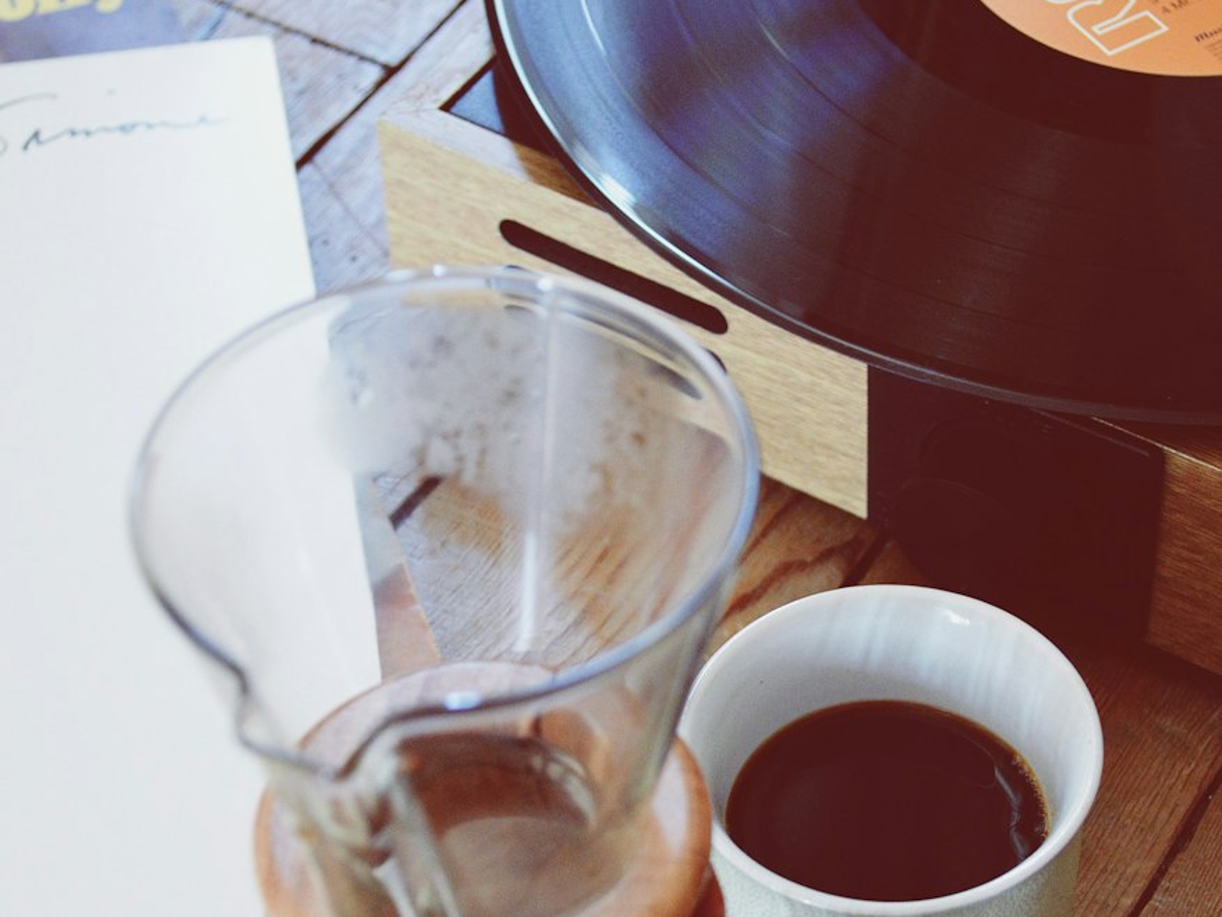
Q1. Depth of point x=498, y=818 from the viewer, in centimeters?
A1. 51.9 centimeters

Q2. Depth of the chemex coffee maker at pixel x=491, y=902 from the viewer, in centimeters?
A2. 50.8 centimeters

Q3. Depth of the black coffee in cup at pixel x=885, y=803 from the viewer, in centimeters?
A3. 63.4 centimeters

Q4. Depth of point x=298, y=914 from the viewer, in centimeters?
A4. 50.7 centimeters

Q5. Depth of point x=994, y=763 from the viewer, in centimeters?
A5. 63.4 centimeters

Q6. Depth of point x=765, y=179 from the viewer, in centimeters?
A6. 68.4 centimeters

